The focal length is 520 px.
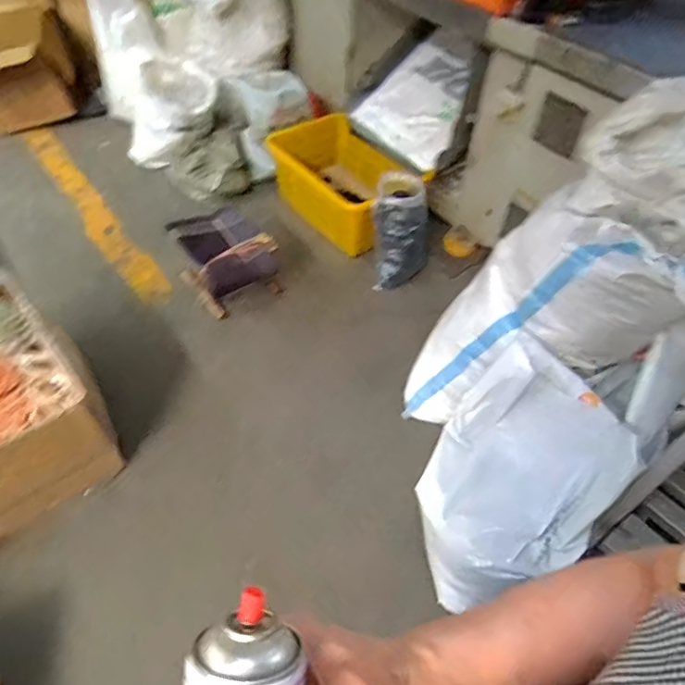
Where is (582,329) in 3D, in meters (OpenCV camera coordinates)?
(0.538, -0.030, 1.166)

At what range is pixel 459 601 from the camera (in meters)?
1.186

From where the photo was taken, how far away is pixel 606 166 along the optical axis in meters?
1.131

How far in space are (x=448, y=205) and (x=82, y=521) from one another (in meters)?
1.628

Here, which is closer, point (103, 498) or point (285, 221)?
point (103, 498)

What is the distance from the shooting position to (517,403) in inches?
49.82

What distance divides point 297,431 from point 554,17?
1.465 meters

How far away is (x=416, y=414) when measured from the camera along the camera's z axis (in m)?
1.568

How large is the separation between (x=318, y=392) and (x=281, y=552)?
470 mm

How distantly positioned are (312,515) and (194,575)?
0.324m

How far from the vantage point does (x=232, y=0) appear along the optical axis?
80.84 inches

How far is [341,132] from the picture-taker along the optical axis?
2.060 m

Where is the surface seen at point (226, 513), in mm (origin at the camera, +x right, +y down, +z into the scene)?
(-303, 446, 1359)

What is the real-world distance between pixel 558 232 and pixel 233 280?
101.4 centimetres

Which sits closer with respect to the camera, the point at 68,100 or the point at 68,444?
the point at 68,444

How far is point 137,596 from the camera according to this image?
124.9cm

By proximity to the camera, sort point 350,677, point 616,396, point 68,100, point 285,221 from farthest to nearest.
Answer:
point 68,100 > point 285,221 > point 616,396 > point 350,677

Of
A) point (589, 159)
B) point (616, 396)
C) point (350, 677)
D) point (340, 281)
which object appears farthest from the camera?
point (340, 281)

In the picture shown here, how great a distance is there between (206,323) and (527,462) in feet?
3.511

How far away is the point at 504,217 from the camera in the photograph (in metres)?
1.761

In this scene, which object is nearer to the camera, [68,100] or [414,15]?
[414,15]

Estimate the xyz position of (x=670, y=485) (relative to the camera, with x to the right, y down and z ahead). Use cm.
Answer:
(71.4, 31.1, 113.3)

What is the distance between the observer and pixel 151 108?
2052 mm
